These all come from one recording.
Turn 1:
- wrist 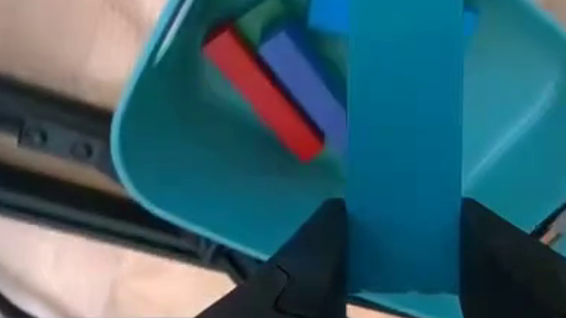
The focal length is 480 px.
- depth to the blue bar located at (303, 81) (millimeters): 221
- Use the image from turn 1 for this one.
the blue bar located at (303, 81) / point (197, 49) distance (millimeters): 53
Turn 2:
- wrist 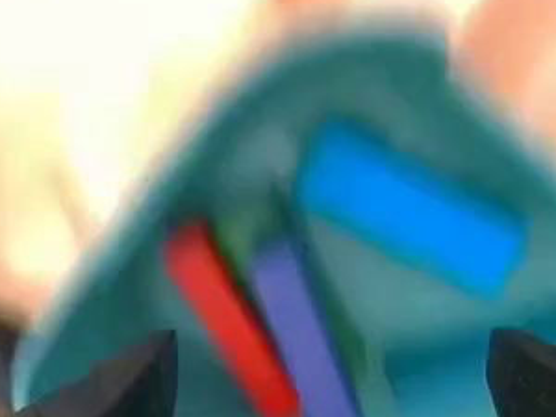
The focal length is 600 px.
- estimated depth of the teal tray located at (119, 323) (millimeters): 204
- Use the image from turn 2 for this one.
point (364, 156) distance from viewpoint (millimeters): 187
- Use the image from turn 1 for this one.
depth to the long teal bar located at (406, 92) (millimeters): 90
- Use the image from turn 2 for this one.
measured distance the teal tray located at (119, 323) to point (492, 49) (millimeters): 152
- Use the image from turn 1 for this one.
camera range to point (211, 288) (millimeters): 350
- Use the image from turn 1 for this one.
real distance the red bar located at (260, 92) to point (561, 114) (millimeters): 159
